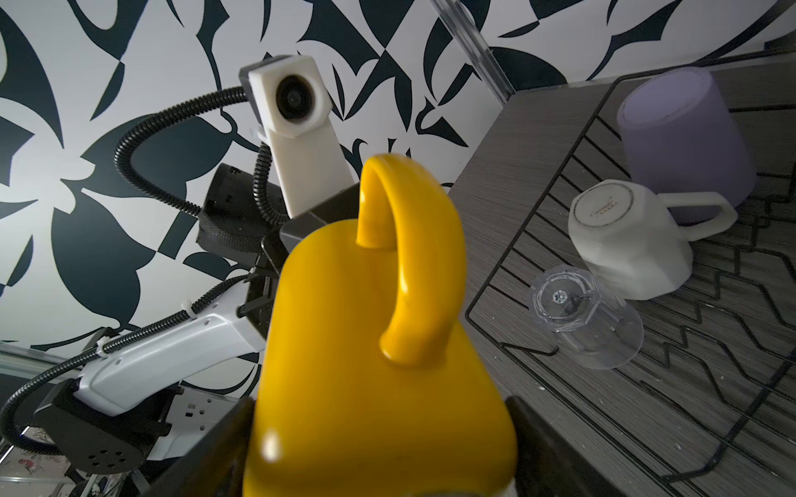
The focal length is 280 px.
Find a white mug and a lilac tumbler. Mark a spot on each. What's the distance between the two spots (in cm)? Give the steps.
White mug: at (628, 239), depth ≈ 23.5 cm
Lilac tumbler: at (686, 152), depth ≈ 23.5 cm
Gap across the image ≈ 8.5 cm
Depth gap = 23.5 - 23.5 = 0.0 cm
Total distance = √(gap across the image² + depth gap²) = √(8.5² + 0.0²) = 8.5 cm
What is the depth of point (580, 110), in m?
0.494
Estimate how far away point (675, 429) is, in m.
0.250
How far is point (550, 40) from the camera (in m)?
0.501
